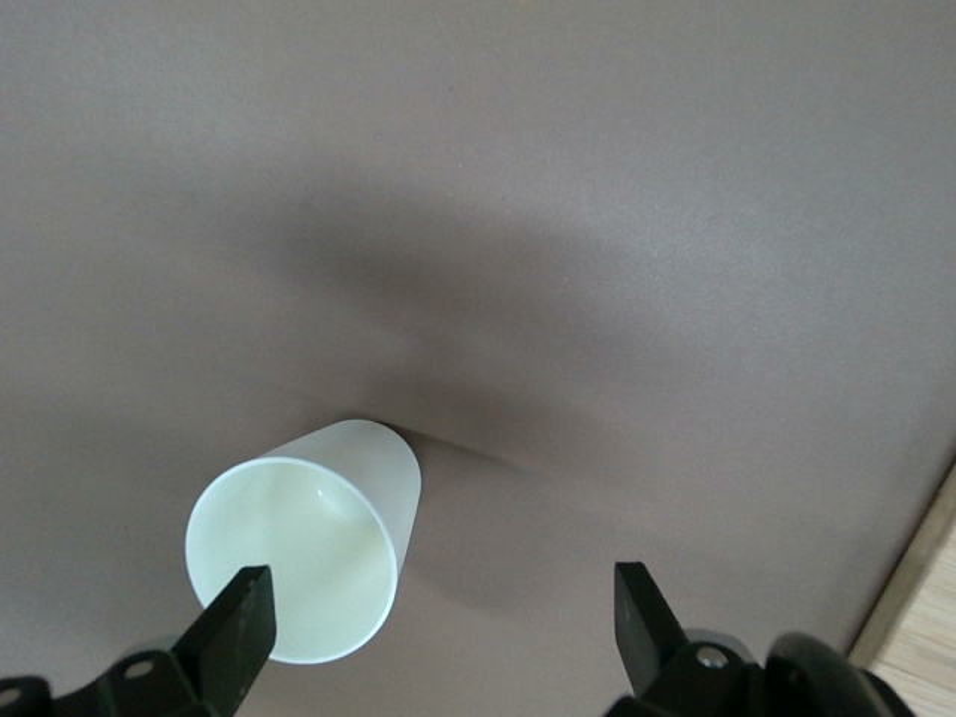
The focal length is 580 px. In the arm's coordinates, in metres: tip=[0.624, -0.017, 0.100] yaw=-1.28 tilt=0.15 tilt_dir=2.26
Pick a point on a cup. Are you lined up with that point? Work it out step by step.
Cup: at (308, 554)
Where the gripper would land: (485, 455)
Gap right in the picture: about -0.071 m
Gap up in the picture: about -0.035 m
Picture right, in the arm's axes = (cos(yaw), sin(yaw)) = (cos(-1.28), sin(-1.28)) = (0.287, -0.958)
Picture up, in the arm's axes = (-sin(yaw), cos(yaw)) = (0.958, 0.287)
Move = gap right * picture right + gap up * picture up = -0.071 * (0.287, -0.958) + (-0.035) * (0.958, 0.287) = (-0.054, 0.058) m
New position = tip + move = (0.624, -0.017) + (-0.054, 0.058) = (0.570, 0.041) m
Distance to move = sqrt((-0.054)^2 + 0.058^2) = 0.079 m
Lined up (within 0.02 m)? 0.079 >= 0.02, so no
